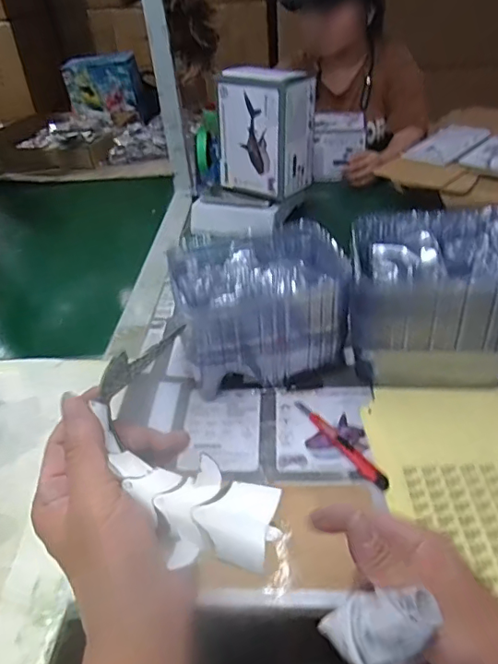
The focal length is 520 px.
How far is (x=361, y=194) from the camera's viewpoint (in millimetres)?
1189

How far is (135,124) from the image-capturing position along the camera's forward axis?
1544 mm

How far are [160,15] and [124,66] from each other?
650 millimetres

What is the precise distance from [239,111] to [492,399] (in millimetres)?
639

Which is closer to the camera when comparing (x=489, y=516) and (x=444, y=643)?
(x=444, y=643)

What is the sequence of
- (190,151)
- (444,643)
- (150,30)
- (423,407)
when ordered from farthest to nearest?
(190,151)
(150,30)
(423,407)
(444,643)

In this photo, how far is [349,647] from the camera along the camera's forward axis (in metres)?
0.29

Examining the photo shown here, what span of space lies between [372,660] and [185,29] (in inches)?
43.12

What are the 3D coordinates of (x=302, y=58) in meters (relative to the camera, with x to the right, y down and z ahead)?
(0.142, -0.733, 1.381)

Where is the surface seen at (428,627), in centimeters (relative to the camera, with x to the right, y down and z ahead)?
(9.4, 15.5, 27.0)

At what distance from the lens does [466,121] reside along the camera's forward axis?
1.26m

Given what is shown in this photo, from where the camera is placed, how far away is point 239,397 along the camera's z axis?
651mm

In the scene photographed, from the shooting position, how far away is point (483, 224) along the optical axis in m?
0.66

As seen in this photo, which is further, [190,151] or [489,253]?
[190,151]

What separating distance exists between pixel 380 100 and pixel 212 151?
1.765ft

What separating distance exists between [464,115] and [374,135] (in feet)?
0.75

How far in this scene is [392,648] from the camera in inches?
10.90

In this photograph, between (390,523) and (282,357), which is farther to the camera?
(282,357)

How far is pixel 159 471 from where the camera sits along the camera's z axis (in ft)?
1.00

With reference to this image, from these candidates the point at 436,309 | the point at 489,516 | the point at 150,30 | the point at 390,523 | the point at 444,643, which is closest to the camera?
the point at 444,643

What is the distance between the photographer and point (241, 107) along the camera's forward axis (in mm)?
910

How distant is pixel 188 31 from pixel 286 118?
1.091 feet

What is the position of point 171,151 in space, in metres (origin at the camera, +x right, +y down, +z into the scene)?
(-0.177, -0.409, 1.167)
